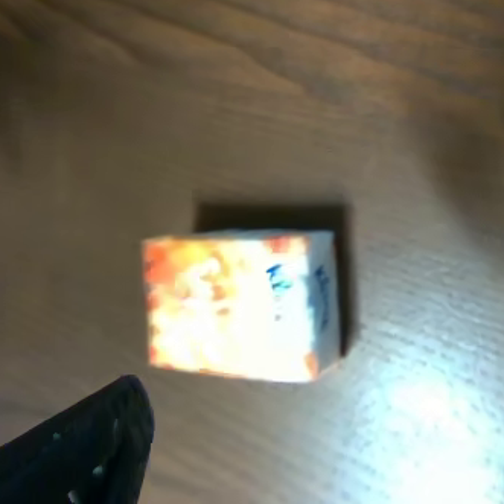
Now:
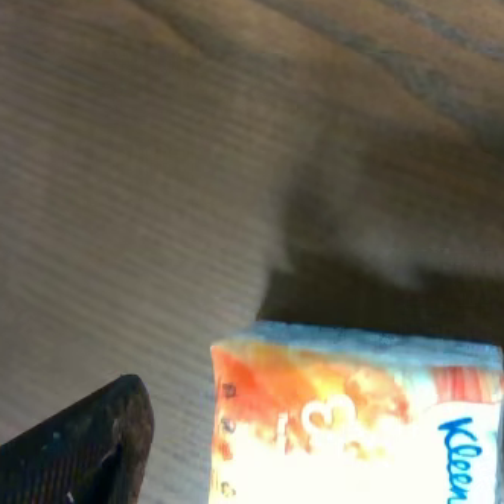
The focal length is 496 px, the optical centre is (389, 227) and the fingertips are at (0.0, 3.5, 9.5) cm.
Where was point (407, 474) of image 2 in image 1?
[249, 303]
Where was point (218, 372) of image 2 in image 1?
[144, 255]
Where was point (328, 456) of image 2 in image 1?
[205, 297]
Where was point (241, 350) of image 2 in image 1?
[158, 241]
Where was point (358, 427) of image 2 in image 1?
[222, 277]
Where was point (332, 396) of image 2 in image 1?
[207, 260]
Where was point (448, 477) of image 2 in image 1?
[274, 302]
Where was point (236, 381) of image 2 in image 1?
[154, 259]
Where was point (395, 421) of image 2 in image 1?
[240, 270]
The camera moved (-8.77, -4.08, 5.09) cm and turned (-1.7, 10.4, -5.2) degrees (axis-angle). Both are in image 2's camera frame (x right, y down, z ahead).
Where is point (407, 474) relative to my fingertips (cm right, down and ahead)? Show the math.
In image 1: (249, 303)
Lens distortion: small
Corrected for the turn = (249, 303) rotated by (1.7, -10.4, 5.2) degrees = (140, 275)
Disparity in x = 140 - 407 = -267 px
Pixels from centre = 140 - 389 = -249 px
Depth = (focal length * move right - pixels from centre * move ahead) / disparity = (496 * (-8.77) - (-249) * 5.09) / (-267) = (-4349.92 - (-1267.41)) / (-267) = -3082.51 / (-267) = 11.5 cm
Right of the camera = (x - centre x) * depth / focal length = (407 - 389) * 11.5 / 496 = 0.4 cm
Down from the camera = (y - centre y) * depth / focal length = (474 - 227) * 11.5 / 496 = 5.7 cm
From the fingertips = (right, down, depth) - fingertips = (0.4, 5.7, 11.5) - (0.0, 3.5, 9.5) = (0.4, 2.2, 2.0) cm
If I closed now, would that point be between the fingertips? no
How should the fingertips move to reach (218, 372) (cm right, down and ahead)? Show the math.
In image 1: (144, 255)
Lens distortion: small
Corrected for the turn = (144, 255) rotated by (1.7, -10.4, 5.2) degrees = (19, 213)
Disparity in x = 19 - 218 = -199 px
Pixels from centre = 19 - 389 = -370 px
Depth = (focal length * move right - pixels from centre * move ahead) / disparity = (496 * (-8.77) - (-370) * 5.09) / (-199) = (-4349.92 - (-1883.3)) / (-199) = -2466.62 / (-199) = 12.4 cm
Right of the camera = (x - centre x) * depth / focal length = (218 - 389) * 12.4 / 496 = -4.3 cm
Down from the camera = (y - centre y) * depth / focal length = (372 - 227) * 12.4 / 496 = 3.6 cm
From the fingertips = (right, down, depth) - fingertips = (-4.3, 3.6, 12.4) - (0.0, 3.5, 9.5) = (-4.3, 0.1, 2.9) cm
If I closed now, would that point be between the fingertips? no
